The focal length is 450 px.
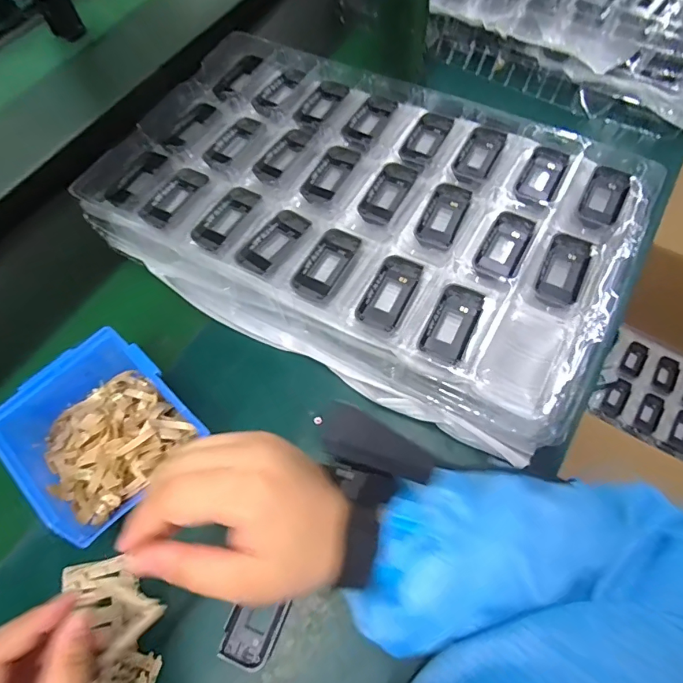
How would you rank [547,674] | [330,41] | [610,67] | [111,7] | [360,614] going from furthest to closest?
[111,7] → [330,41] → [610,67] → [360,614] → [547,674]

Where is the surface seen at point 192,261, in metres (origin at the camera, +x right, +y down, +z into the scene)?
(-0.139, -0.074, 0.429)

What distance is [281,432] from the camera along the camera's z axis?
0.41m

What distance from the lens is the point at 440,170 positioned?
45.3 centimetres

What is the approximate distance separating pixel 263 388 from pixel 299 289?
0.10 meters

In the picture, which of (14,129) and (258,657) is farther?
(14,129)

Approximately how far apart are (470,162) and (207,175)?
10.57 inches

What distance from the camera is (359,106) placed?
49.3 cm

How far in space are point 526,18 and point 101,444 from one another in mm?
690

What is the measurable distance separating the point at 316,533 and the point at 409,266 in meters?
0.25

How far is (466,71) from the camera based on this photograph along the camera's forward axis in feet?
2.04

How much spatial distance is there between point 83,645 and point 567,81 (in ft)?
2.46

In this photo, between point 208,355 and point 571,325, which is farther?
point 208,355

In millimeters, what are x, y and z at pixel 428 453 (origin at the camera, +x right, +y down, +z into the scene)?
(76, 99, 389)

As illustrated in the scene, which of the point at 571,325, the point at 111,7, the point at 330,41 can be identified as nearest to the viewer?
the point at 571,325

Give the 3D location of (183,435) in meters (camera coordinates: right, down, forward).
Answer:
(-0.135, 0.081, 0.387)

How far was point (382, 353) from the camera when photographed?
377 mm

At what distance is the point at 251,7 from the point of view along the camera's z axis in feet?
2.61

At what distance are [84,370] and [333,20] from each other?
65.3 cm

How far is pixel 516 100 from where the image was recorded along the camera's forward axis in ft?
1.97

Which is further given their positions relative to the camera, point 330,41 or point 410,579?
point 330,41

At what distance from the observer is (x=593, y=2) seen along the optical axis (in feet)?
1.80

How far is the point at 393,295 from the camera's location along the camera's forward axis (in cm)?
39.2
